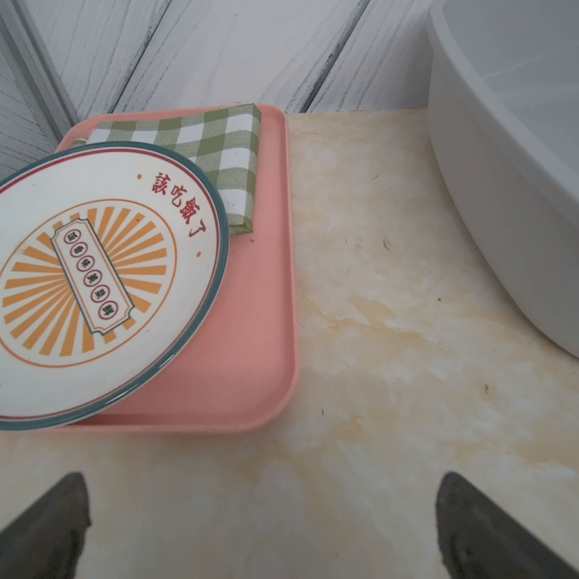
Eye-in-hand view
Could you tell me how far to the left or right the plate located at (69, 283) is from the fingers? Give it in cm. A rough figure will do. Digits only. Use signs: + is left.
12
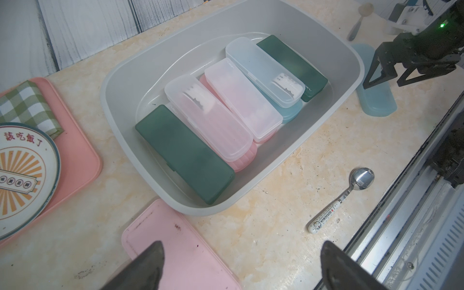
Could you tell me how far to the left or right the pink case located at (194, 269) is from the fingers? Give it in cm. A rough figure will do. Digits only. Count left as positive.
7
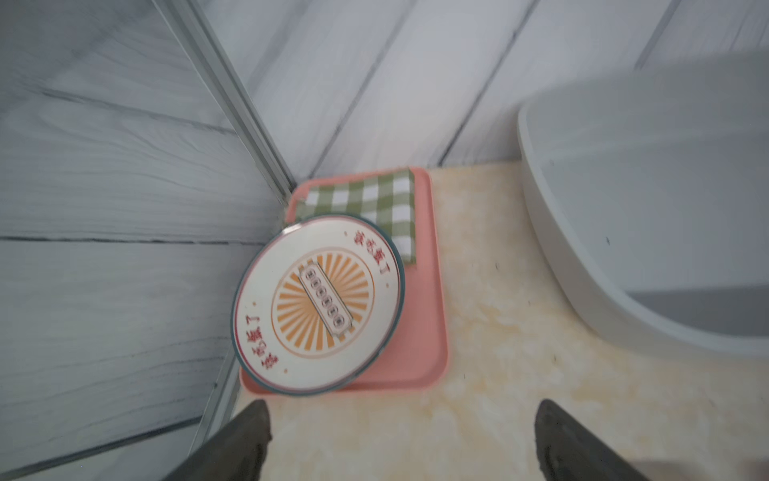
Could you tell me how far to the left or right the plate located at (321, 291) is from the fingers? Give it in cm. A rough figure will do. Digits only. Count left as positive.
8
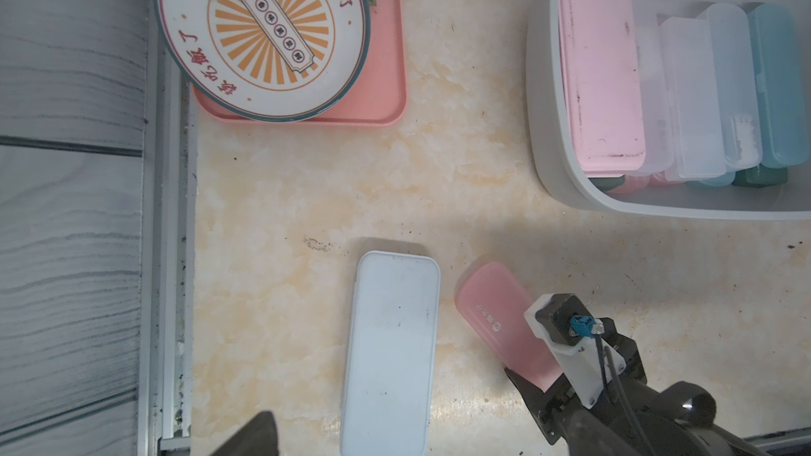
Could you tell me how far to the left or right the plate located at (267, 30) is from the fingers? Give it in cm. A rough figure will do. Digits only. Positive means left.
15
